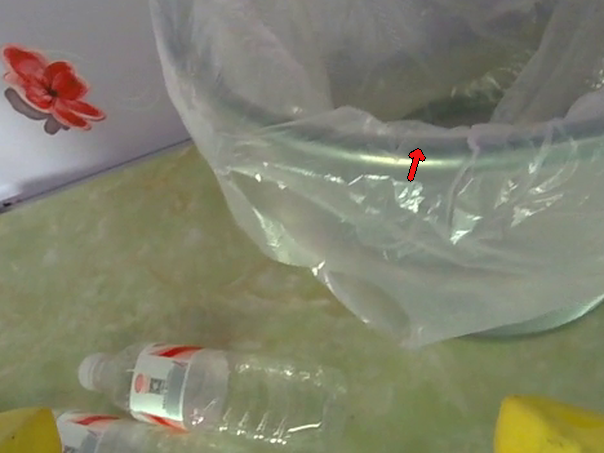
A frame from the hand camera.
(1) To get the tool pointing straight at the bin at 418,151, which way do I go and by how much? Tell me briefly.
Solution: Approximately 37 mm right and 36 mm up.
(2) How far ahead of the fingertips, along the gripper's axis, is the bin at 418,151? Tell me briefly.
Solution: About 57 mm.
